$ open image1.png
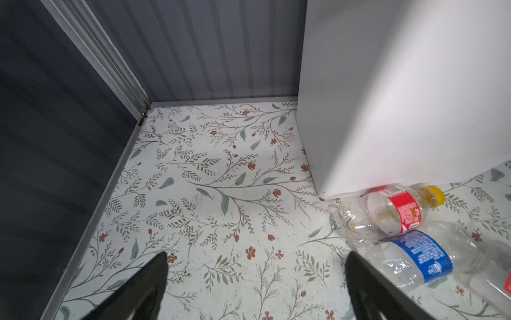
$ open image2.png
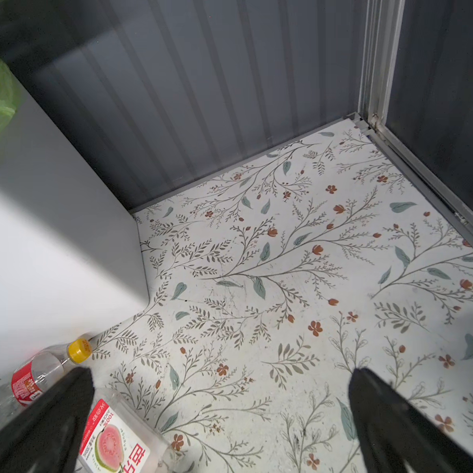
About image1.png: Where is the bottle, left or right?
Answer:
Right.
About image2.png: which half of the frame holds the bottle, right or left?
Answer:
Left.
